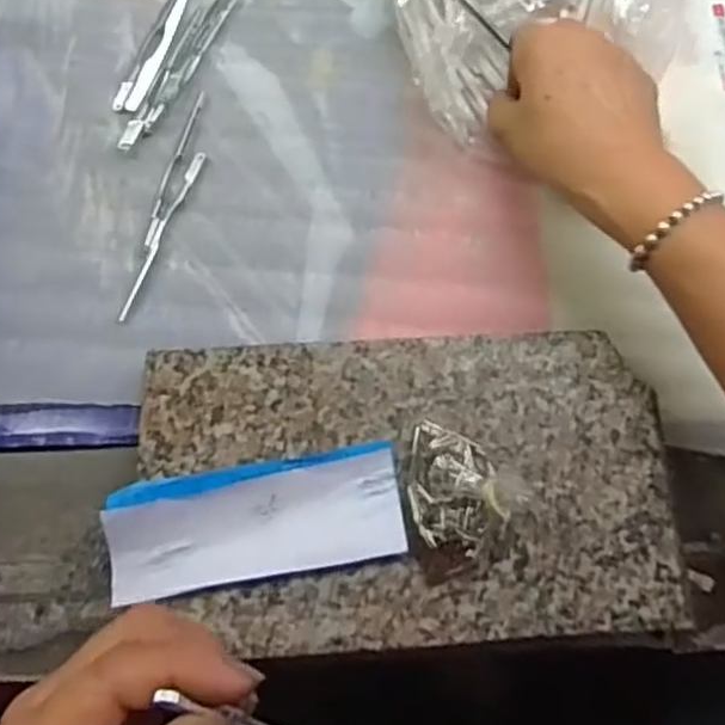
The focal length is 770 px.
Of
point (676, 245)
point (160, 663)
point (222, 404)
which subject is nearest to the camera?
point (160, 663)

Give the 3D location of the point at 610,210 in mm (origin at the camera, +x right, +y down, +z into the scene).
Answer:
(111, -69, 332)

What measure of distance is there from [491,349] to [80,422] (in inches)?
8.36

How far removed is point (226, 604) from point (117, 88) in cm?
29.1

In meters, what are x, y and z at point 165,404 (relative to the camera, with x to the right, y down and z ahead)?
(-0.093, 0.016, 0.381)

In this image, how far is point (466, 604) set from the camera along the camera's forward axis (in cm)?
36.2

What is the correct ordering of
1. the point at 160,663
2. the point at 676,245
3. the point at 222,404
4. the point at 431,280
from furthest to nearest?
the point at 431,280 > the point at 222,404 > the point at 676,245 > the point at 160,663

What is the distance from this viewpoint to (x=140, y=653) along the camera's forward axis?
0.864 ft

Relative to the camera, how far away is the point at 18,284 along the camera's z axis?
419 millimetres

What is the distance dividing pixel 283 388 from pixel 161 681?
0.149 m

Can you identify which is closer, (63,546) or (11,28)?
(63,546)

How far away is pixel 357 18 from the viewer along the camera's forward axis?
1.469 feet

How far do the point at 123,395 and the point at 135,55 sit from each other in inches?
8.08

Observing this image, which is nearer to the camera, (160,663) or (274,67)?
(160,663)

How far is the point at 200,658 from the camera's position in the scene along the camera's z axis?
10.44 inches

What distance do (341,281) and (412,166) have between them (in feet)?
0.254

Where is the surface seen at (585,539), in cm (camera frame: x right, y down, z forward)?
(10.1, 7.5, 36.6)

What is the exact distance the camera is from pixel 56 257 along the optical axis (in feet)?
1.397

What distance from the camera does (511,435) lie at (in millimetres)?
375

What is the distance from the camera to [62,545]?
1.320 feet

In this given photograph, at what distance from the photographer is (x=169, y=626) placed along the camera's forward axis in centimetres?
27.7

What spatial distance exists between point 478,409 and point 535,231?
107mm

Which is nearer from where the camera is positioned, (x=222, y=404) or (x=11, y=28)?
(x=222, y=404)
